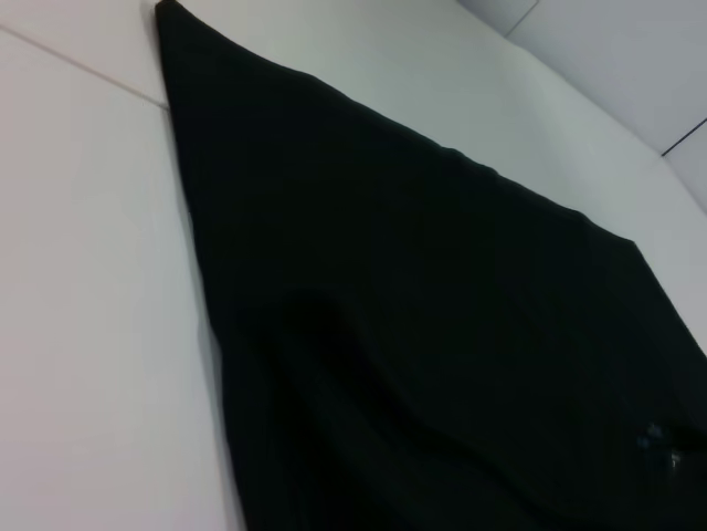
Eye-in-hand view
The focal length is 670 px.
in the picture how much farther away the surface at (619, 485) is than the surface at (139, 179)
The surface at (619, 485) is farther by 89 mm.
the surface at (182, 407) further from lens than the surface at (273, 215)
Reply YES or NO.
NO
Distance from camera to the surface at (343, 96) minus distance to the surface at (516, 403): what is it?
It's 102 mm farther away.
How far does the surface at (291, 165) lie from the point of view of this shot?
I'd say 357 mm.
How far would I have to move to get from the surface at (619, 485) to the surface at (273, 215) in a straight line?
My estimate is 236 mm.
